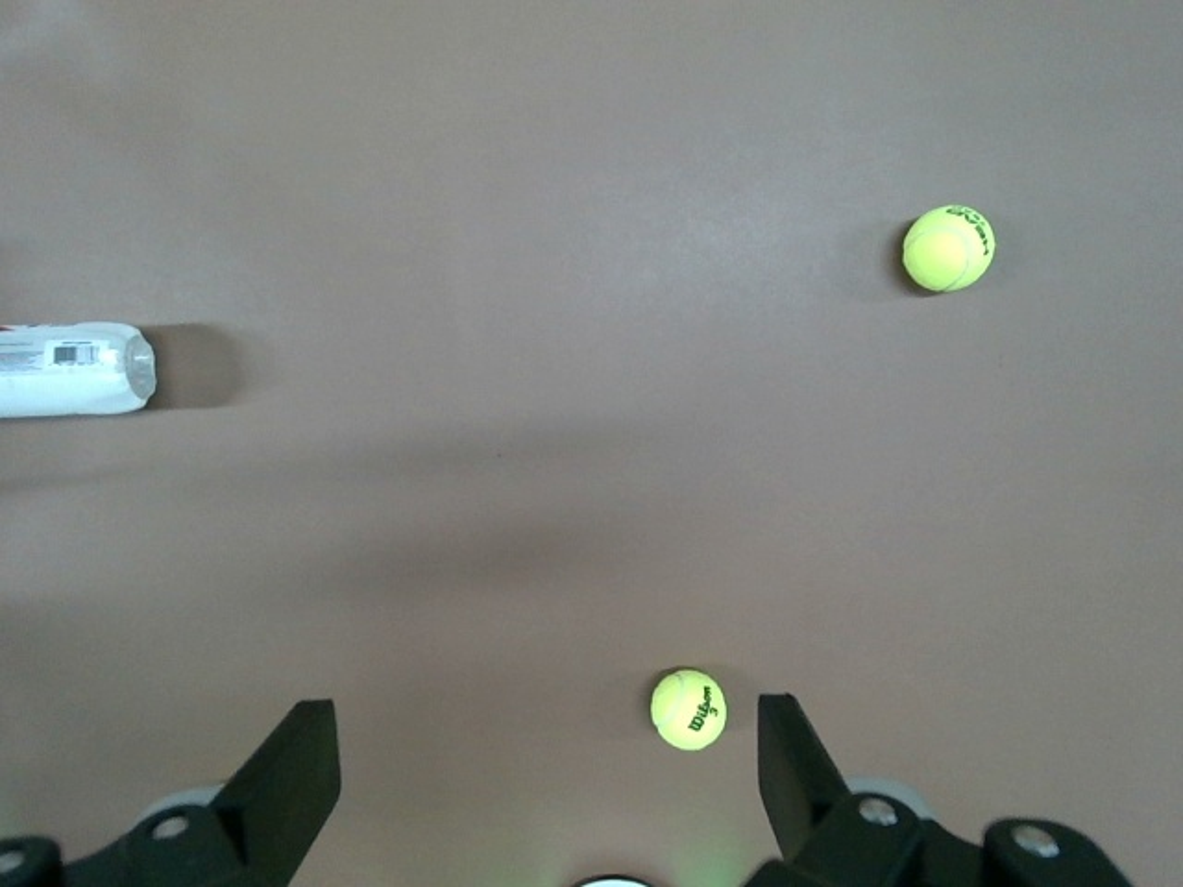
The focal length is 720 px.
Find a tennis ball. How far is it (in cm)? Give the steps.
Position in the image: (951, 239)
Edges: (948, 206), (948, 291)
Apparent size = 291 - 206 = 85 px
Actual size: about 6.6 cm
Depth = focal length * actual size / apparent size = 720 * 6.6 / 85 = 55.9 cm
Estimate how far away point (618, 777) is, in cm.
71.1
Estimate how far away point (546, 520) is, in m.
0.67
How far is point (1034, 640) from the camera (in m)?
0.67
